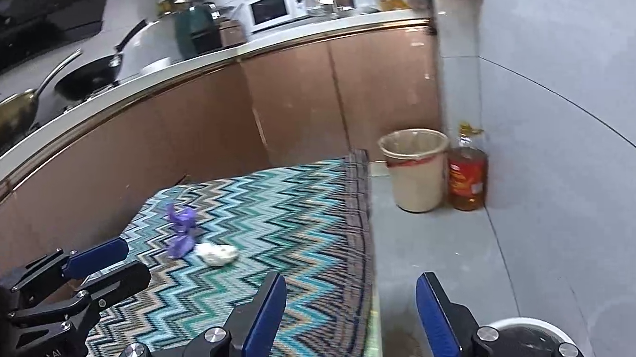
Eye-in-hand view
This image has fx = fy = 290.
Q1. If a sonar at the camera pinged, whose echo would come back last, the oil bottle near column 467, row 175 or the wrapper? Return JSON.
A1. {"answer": "the oil bottle"}

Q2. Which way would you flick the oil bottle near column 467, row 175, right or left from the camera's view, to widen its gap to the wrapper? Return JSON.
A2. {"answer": "right"}

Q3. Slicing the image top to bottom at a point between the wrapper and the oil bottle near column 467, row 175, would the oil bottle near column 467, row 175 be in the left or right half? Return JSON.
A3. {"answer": "right"}

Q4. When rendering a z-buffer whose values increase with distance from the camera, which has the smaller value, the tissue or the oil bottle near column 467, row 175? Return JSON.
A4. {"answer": "the tissue"}

